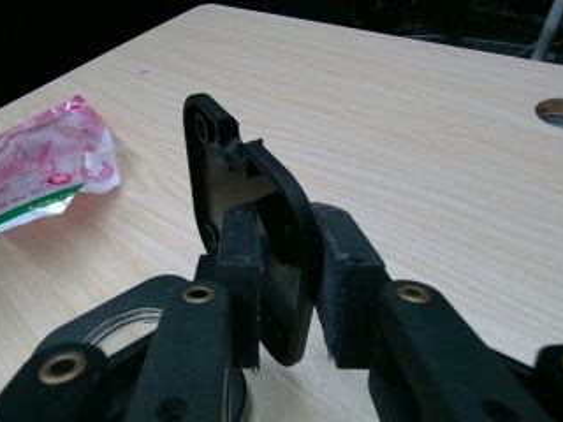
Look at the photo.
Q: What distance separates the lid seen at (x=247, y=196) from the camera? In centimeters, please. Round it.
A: 10 centimeters
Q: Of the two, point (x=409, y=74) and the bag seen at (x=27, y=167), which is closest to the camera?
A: The bag seen at (x=27, y=167)
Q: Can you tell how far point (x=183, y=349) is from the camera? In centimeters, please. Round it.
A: 6 centimeters
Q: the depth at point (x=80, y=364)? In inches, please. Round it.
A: 2 inches
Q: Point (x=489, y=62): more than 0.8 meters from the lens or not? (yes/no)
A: No
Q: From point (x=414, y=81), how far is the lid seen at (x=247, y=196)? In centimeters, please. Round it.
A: 36 centimeters
